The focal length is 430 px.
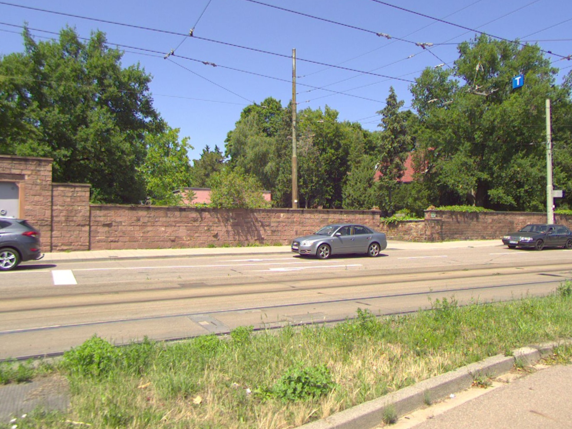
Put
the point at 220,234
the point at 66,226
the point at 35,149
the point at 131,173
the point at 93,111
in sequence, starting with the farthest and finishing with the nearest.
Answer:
the point at 131,173
the point at 93,111
the point at 35,149
the point at 220,234
the point at 66,226

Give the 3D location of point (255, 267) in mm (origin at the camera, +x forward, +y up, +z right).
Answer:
(14299, -1676, -1031)

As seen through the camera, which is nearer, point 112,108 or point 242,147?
point 112,108

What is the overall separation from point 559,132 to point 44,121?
48.2 meters

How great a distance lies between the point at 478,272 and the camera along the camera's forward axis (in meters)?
12.6

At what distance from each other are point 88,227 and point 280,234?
955 centimetres

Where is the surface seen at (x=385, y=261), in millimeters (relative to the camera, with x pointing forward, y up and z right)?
(16609, -1713, 3751)

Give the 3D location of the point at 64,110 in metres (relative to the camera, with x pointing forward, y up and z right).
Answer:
(31.41, 7.43, -16.45)

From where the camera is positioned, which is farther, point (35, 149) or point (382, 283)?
point (35, 149)

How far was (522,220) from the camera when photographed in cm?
3364

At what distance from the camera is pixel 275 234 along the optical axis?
23169 mm

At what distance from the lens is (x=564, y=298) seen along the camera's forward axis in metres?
6.93

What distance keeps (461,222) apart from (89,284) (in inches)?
1040

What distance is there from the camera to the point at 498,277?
11429 mm

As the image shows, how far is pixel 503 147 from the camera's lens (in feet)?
153

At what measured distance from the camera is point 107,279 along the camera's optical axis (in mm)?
11225

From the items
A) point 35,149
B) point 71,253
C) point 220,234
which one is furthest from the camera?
point 35,149

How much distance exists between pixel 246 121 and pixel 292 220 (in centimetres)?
3054

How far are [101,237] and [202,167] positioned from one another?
54.0 meters

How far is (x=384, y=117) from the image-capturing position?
35.0 m

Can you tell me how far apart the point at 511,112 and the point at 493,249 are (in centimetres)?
2434

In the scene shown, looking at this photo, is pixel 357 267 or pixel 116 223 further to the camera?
pixel 116 223

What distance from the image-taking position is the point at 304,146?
4425cm
